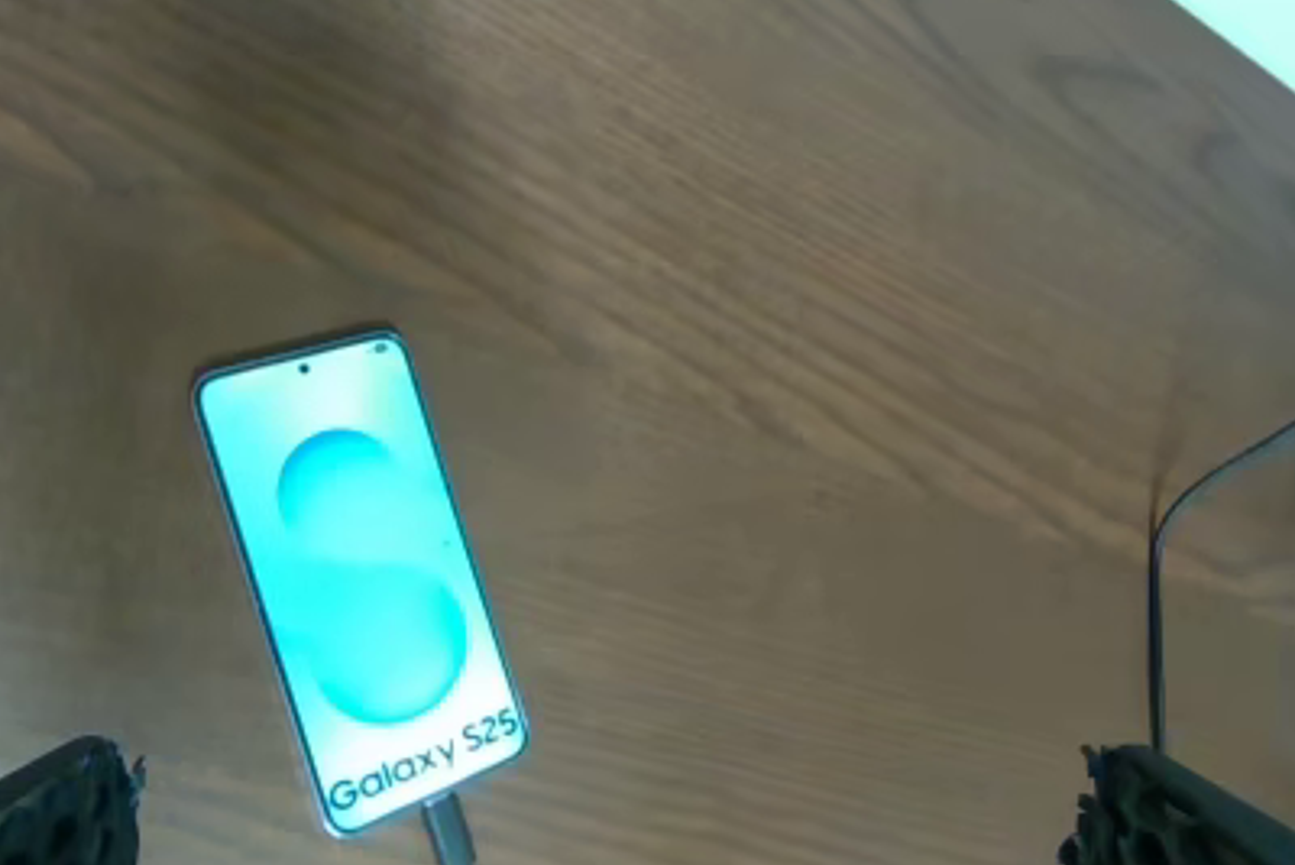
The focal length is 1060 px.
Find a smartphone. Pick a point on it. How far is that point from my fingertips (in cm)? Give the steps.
Where the fingertips would meet: at (594, 806), depth ≈ 9.5 cm
Smartphone: at (406, 704), depth ≈ 32.6 cm
Ahead = object depth − fingertip depth = 32.6 − 9.5 = 23.1 cm
Right of the fingertips ≈ -6.1 cm
Down from the fingertips ≈ 5.0 cm
Straight-line distance = √(ahead² + right² + down²) = √(23.1² + (-6.1)² + 5.0²) = 24.4 cm
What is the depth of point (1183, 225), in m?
0.596
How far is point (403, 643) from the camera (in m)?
0.329
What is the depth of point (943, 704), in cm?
45.1
